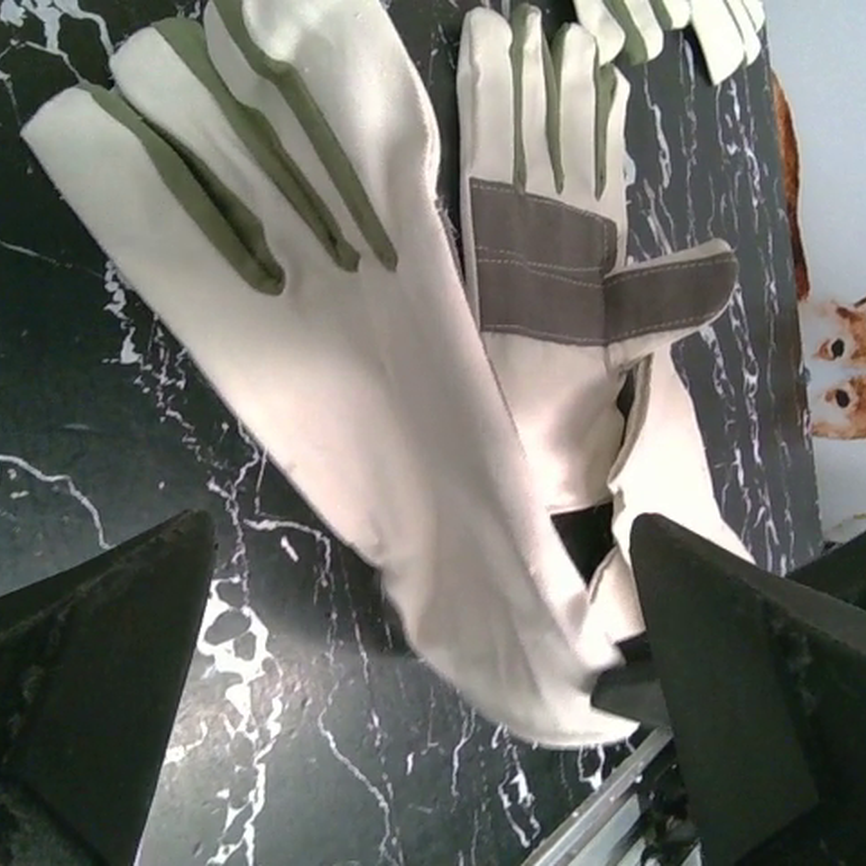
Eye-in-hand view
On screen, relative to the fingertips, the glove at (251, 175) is higher.
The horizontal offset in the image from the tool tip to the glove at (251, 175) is 2.1 inches left.
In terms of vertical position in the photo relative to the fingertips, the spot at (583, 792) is further down.
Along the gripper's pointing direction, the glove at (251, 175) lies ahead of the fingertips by 4.5 inches.
